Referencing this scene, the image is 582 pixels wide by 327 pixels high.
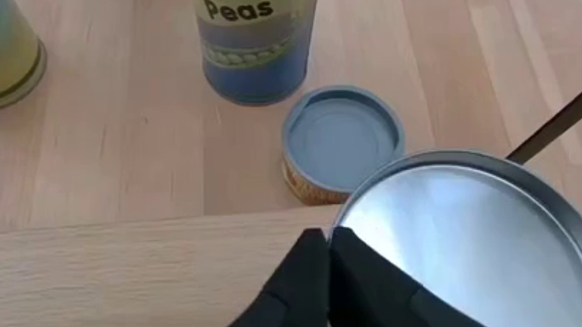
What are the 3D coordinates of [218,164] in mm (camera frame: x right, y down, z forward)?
(-42, 1, 269)

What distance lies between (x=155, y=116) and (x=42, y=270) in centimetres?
11.5

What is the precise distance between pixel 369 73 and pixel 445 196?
0.618 feet

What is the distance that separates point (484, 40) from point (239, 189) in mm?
198

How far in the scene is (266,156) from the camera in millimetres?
273

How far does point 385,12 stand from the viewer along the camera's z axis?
0.326 meters

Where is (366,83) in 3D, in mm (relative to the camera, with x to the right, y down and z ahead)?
(48, -51, 300)

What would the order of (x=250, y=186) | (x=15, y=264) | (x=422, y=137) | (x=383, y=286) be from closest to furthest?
(x=383, y=286) → (x=15, y=264) → (x=250, y=186) → (x=422, y=137)

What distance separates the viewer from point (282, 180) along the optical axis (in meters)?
0.267

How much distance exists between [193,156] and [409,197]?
6.66 inches

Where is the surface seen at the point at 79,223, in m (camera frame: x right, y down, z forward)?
(-0.115, 0.033, 0.248)

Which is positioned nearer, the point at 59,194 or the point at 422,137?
the point at 59,194

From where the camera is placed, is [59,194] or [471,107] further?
[471,107]

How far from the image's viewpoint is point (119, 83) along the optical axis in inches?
11.30

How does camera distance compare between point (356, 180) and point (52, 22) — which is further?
point (52, 22)

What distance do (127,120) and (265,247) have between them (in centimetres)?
12.8

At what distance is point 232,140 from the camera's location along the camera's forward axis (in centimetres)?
27.6

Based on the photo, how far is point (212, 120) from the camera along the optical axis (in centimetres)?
28.0

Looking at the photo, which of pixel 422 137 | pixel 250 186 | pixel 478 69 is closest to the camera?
pixel 250 186

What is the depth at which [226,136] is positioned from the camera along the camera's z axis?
277 mm

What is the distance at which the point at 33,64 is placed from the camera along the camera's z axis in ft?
0.908

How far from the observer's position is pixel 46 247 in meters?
0.199

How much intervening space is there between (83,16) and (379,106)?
0.204 m
